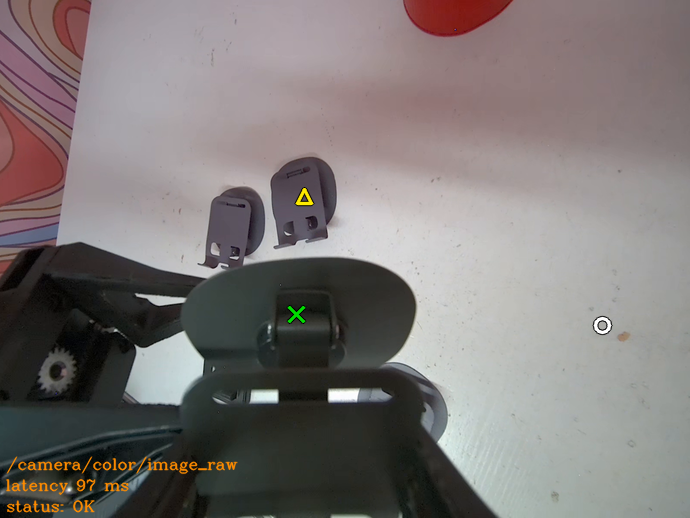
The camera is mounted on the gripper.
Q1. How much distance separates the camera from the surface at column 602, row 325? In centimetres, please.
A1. 26.4cm

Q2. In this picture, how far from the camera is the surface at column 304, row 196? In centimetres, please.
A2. 31.8cm

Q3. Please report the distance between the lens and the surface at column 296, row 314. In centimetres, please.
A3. 9.0cm

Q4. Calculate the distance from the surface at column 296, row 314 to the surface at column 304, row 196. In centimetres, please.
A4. 24.4cm

